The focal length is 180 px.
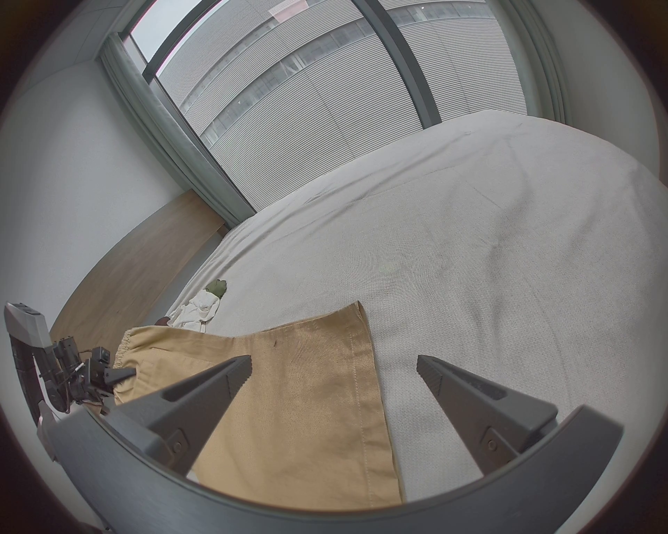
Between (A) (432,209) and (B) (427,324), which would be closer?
(B) (427,324)

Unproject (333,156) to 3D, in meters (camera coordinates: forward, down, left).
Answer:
(1.029, -0.704, -0.001)

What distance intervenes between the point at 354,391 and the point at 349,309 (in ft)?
0.28

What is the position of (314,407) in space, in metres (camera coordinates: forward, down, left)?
(0.149, 0.135, 0.018)

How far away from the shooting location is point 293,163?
107.7 centimetres

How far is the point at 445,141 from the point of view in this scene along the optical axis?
18.22 inches

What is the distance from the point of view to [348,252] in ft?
0.98

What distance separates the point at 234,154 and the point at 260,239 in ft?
3.04

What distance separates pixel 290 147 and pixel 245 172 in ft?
1.27

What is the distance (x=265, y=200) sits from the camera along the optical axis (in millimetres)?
1255

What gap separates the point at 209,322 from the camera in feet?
1.34

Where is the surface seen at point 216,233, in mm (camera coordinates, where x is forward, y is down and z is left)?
(1290, -282, 935)

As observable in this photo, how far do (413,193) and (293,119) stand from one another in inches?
40.64

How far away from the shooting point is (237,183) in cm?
118.7

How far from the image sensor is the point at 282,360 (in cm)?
21.2

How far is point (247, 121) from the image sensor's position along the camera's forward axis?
900mm

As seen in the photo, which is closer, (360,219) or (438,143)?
(360,219)

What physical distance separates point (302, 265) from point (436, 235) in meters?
0.24

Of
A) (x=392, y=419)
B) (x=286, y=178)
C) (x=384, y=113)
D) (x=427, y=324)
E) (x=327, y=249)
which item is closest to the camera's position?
(x=392, y=419)

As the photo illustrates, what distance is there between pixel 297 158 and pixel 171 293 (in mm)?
1152

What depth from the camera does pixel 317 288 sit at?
27.6 cm

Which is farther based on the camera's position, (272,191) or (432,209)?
(272,191)

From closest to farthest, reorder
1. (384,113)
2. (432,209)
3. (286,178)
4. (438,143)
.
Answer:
1. (432,209)
2. (438,143)
3. (384,113)
4. (286,178)
